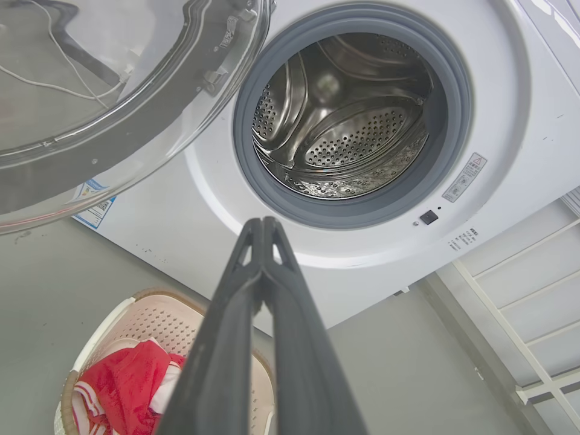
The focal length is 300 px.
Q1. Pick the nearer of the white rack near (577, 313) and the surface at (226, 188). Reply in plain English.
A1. It's the surface at (226, 188).

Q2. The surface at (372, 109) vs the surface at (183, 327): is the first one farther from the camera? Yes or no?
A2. yes

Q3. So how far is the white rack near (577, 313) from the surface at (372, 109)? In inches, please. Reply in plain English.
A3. ~57.7 in

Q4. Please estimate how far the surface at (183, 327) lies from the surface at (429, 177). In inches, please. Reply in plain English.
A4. 19.0 in or so.

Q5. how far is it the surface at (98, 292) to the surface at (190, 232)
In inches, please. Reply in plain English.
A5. Close to 8.1 in.

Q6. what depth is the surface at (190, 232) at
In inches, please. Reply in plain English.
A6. Looks like 21.7 in.

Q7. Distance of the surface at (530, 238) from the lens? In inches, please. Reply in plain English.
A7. The camera is 62.4 in from the surface at (530, 238).

